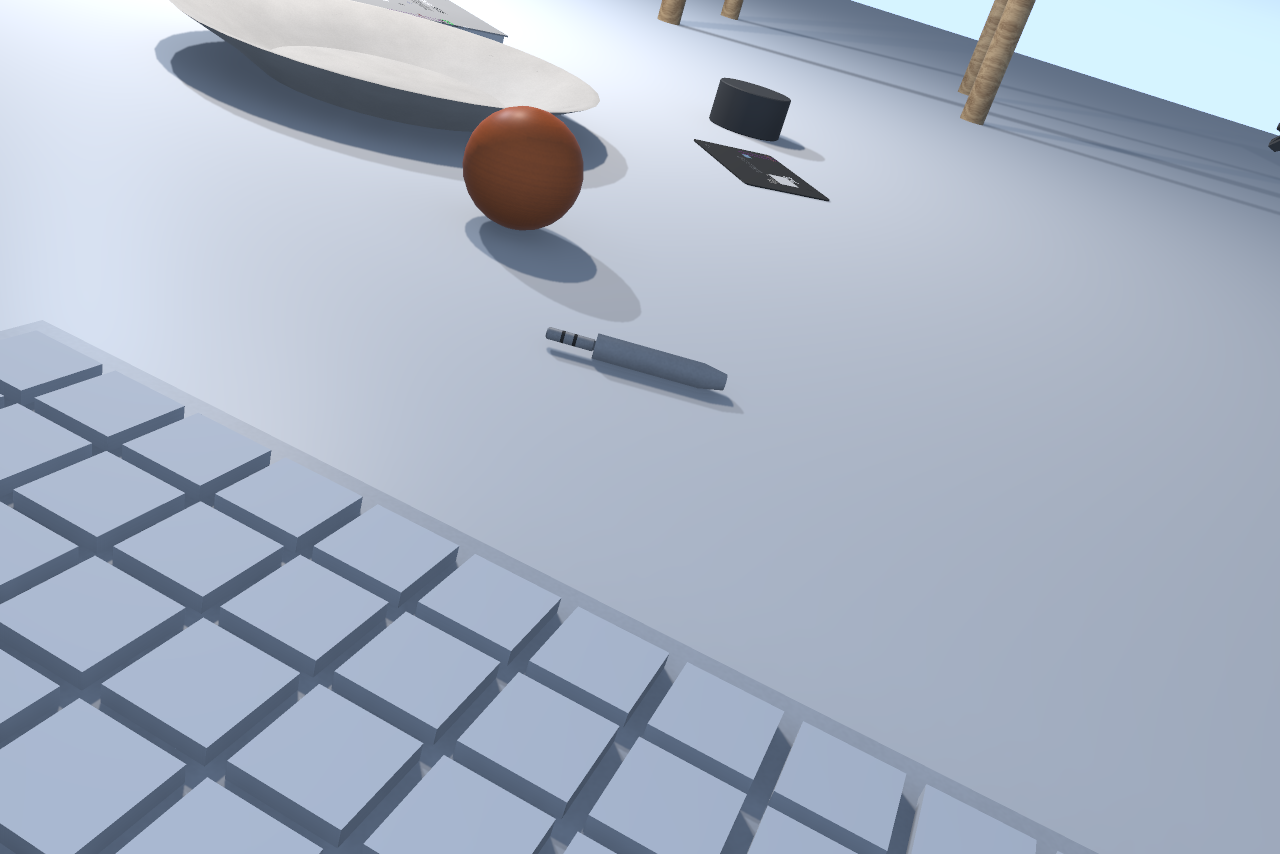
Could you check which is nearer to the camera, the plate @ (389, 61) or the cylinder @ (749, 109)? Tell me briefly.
Looks like the plate.
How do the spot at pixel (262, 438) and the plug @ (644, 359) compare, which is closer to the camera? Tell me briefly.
The nearer one is the spot at pixel (262, 438).
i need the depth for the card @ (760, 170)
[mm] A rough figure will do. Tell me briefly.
It's about 579 millimetres away.
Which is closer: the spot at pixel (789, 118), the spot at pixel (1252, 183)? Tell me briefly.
Should be the spot at pixel (789, 118).
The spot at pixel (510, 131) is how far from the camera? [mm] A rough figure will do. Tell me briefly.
Approximately 339 millimetres.
